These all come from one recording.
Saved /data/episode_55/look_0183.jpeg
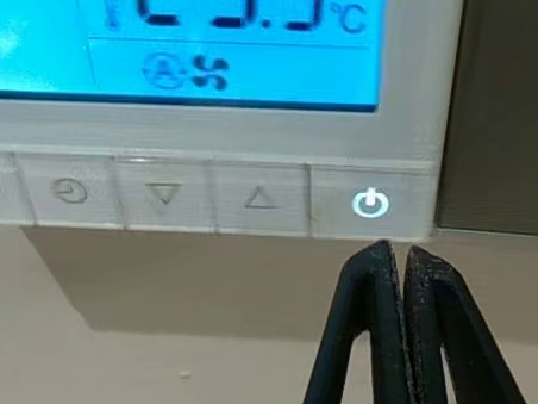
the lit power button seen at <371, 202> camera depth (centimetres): 13.0
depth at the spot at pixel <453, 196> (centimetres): 13.0
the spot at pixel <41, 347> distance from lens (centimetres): 19.0
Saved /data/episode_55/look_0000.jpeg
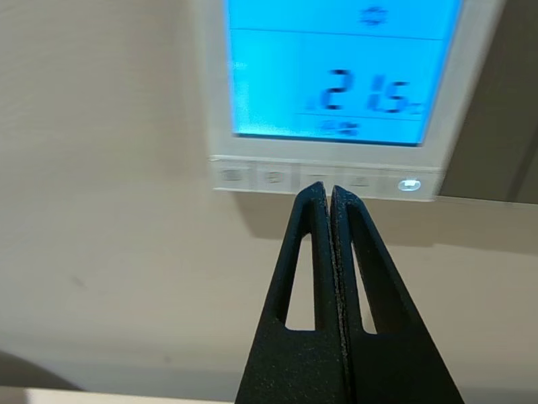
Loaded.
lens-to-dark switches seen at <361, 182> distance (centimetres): 16.4
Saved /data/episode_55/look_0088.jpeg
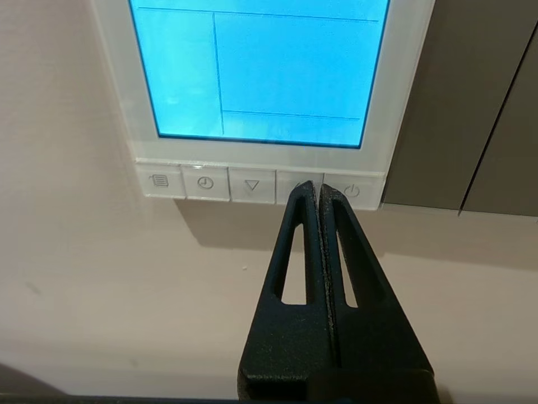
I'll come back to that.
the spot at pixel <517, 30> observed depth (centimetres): 9.2
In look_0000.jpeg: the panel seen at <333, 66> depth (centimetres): 13.6
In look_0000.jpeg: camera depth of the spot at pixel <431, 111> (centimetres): 14.2
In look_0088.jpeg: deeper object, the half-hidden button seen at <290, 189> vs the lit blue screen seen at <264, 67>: half-hidden button
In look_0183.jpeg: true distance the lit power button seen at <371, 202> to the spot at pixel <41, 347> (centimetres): 10.0
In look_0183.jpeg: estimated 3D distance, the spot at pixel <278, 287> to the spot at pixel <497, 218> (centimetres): 5.5
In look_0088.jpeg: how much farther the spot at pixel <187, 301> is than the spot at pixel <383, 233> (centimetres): 5.0
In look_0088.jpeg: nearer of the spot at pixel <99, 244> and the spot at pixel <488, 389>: spot at pixel <99, 244>
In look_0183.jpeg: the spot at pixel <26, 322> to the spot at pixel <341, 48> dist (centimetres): 10.9
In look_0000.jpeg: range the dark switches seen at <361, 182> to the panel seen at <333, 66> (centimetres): 4.7
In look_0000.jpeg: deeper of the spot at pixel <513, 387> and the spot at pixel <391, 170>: spot at pixel <513, 387>
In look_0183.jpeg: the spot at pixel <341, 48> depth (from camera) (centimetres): 11.6
